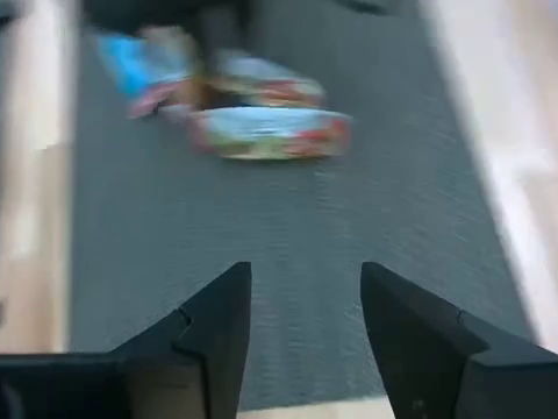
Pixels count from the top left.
(1) Distance, the surface at (494,271) to the surface at (534,335)?
(A) 4.4 centimeters
(B) 2.5 centimeters
Solution: A
(2) How far is the surface at (84,23) from the surface at (506,151)?
(A) 42.8 centimeters
(B) 22.0 centimeters
Solution: A
(3) Quick one: the surface at (8,254) or the surface at (534,335), which is farther out from the camera?
(A) the surface at (8,254)
(B) the surface at (534,335)
Solution: A
